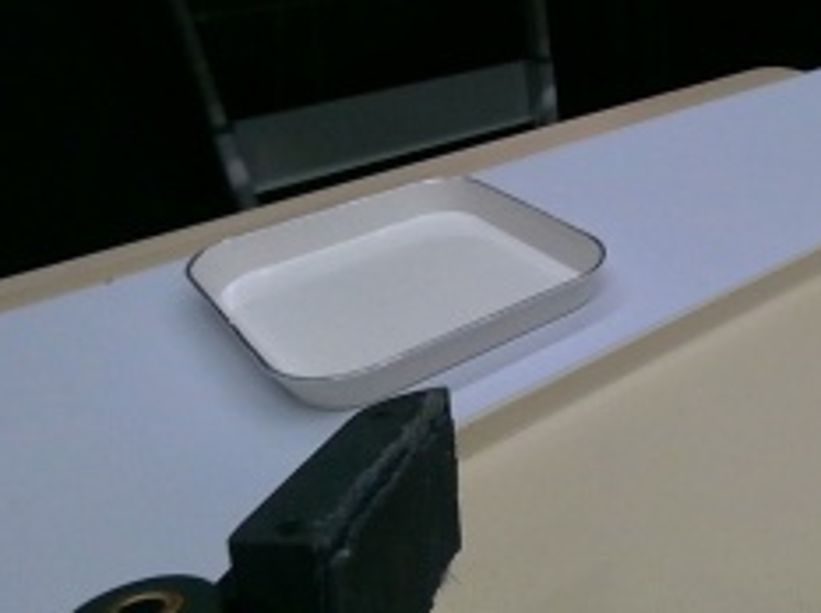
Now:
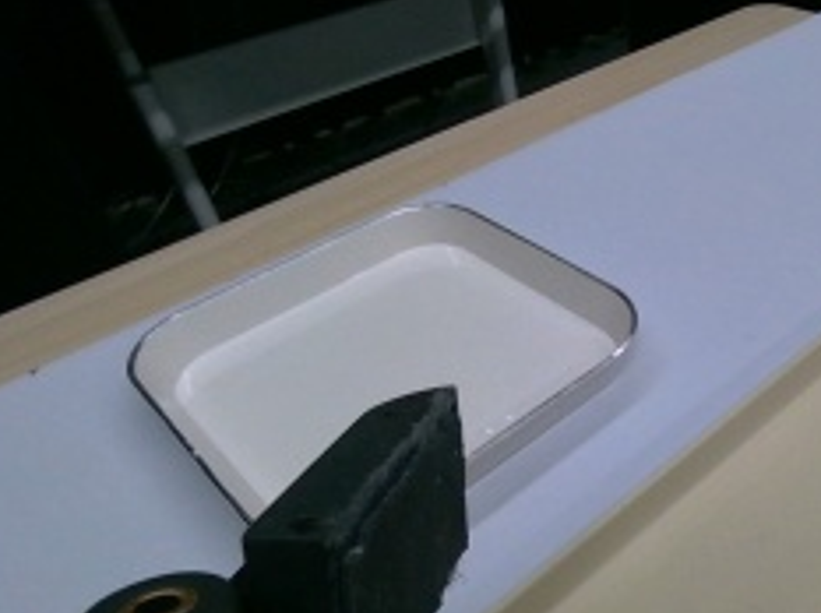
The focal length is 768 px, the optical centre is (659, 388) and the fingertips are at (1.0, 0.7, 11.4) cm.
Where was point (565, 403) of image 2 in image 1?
[530, 312]
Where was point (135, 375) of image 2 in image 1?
[192, 275]
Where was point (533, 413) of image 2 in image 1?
[500, 313]
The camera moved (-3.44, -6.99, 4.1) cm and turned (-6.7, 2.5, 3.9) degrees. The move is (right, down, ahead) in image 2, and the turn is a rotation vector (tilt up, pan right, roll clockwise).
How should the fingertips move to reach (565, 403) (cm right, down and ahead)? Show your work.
Match in image 1: (530, 312)
Lens distortion: small
With the camera's turn undone = (530, 312) rotated by (6.7, -2.5, -3.9) degrees = (484, 229)
Disparity in y = 229 - 403 = -174 px
Pixels from centre = 229 - 388 = -159 px
Depth = (focal length · move down - pixels from centre · move ahead) / disparity = (768 · (-6.99) - (-159) · 4.1) / (-174) = (-5368.32 - (-651.9)) / (-174) = -4716.42 / (-174) = 27.1 cm
Right of the camera = (x - centre x) · depth / focal length = (565 - 659) · 27.1 / 768 = -3.3 cm
Down from the camera = (y - centre y) · depth / focal length = (403 - 388) · 27.1 / 768 = 0.5 cm
Offset = (right, down, depth) - fingertips = (-3.3, 0.5, 27.1) - (1.0, 0.7, 11.4) = (-4.3, -0.2, 15.7) cm
Between the fingers? no
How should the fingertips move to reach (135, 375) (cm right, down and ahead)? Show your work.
Match in image 1: (192, 275)
Lens distortion: small
With the camera's turn undone = (192, 275) rotated by (6.7, -2.5, -3.9) degrees = (123, 212)
Disparity in y = 212 - 375 = -163 px
Pixels from centre = 212 - 388 = -176 px
Depth = (focal length · move down - pixels from centre · move ahead) / disparity = (768 · (-6.99) - (-176) · 4.1) / (-163) = (-5368.32 - (-721.6)) / (-163) = -4646.72 / (-163) = 28.5 cm
Right of the camera ≈ -19.7 cm
Down from the camera ≈ -0.5 cm
Offset = (right, down, depth) - fingertips = (-19.7, -0.5, 28.5) - (1.0, 0.7, 11.4) = (-20.7, -1.2, 17.1) cm
Between the fingers? no
